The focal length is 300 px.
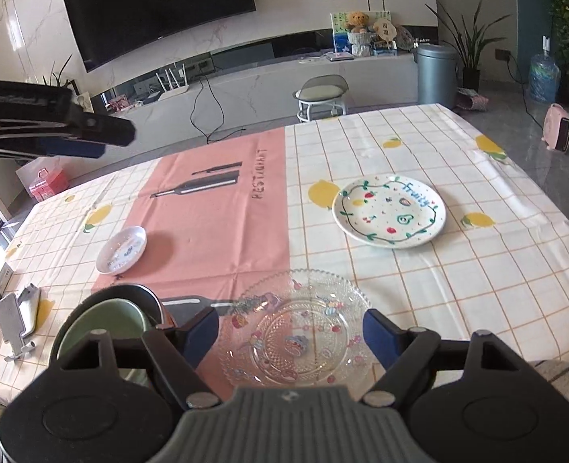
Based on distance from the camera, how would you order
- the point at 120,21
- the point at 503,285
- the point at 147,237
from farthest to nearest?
1. the point at 120,21
2. the point at 147,237
3. the point at 503,285

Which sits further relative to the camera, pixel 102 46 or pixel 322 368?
pixel 102 46

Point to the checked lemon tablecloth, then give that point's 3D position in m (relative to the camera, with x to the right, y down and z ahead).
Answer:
[477, 272], at (0.211, 0.043, 0.278)

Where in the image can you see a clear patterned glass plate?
(297, 292)

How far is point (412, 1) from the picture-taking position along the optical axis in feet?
4.541

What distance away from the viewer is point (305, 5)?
4.770 feet

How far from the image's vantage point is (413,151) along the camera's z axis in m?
0.475

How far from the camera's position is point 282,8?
1465 millimetres

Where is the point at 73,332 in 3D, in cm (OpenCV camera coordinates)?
(-17.6, 8.1, 19.4)

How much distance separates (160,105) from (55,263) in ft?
4.836

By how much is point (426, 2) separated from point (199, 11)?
143.3cm

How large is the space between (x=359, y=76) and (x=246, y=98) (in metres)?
0.670

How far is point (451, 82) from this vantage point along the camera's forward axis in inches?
52.82

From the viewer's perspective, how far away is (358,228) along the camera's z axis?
351 mm

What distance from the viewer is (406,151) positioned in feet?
1.555

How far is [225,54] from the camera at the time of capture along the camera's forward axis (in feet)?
5.498

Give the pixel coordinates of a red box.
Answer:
(50,182)

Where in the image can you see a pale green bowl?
(106, 324)

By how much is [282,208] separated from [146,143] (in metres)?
1.714

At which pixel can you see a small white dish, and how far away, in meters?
(122, 250), 0.417 meters

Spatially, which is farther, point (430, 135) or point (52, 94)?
point (430, 135)

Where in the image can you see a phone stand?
(15, 320)

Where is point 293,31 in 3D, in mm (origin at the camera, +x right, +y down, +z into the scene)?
(51, -1241, 1578)
